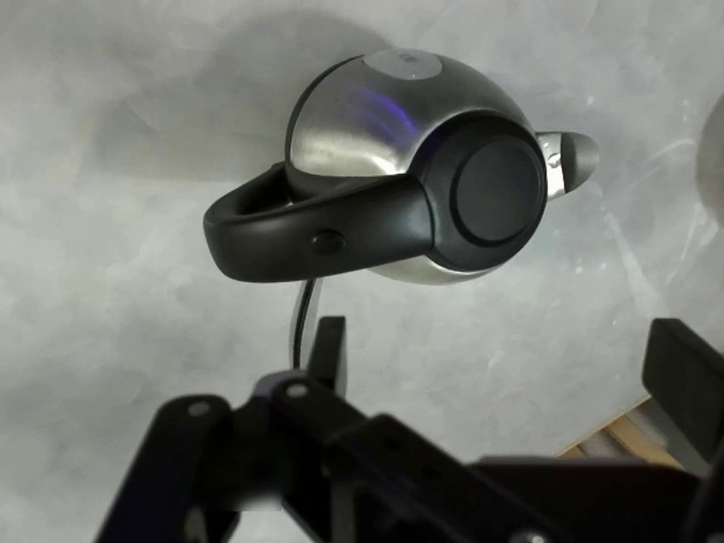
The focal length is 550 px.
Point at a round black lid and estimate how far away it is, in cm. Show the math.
Pixel: (497, 191)
Edges: (466, 115), (497, 265)
Span in pixels = √((497 - 466)² + (265 - 115)²) = 153 px
Actual span ≈ 8.2 cm
Depth = focal length × actual span / span in pixels = 550 × 8.2 / 153 = 29.5 cm
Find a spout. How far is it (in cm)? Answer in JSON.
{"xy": [580, 163], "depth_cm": 32.2}
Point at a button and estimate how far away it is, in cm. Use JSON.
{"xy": [329, 242], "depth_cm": 26.4}
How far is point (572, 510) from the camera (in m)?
0.084
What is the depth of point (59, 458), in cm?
51.0
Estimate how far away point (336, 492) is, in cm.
9.7
